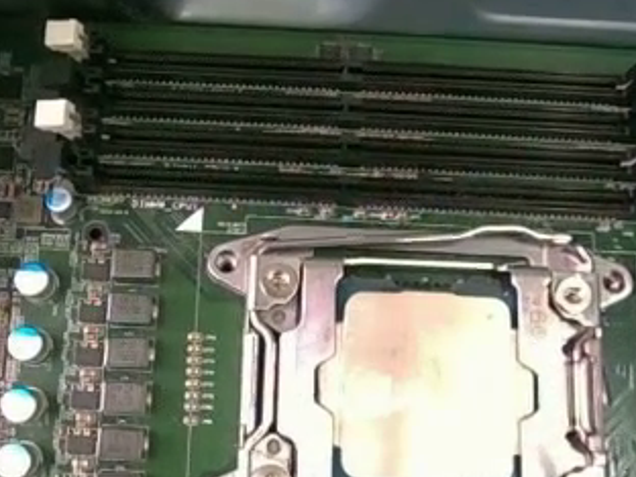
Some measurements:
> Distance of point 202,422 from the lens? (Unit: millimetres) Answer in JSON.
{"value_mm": 184}
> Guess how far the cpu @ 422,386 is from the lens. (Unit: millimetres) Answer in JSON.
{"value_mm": 184}
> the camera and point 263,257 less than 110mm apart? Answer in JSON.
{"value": false}
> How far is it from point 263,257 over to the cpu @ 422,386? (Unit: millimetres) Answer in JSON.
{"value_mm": 47}
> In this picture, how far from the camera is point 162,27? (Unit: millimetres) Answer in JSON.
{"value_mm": 207}
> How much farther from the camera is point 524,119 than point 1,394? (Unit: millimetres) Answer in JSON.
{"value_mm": 27}
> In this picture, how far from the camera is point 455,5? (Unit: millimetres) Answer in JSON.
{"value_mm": 204}
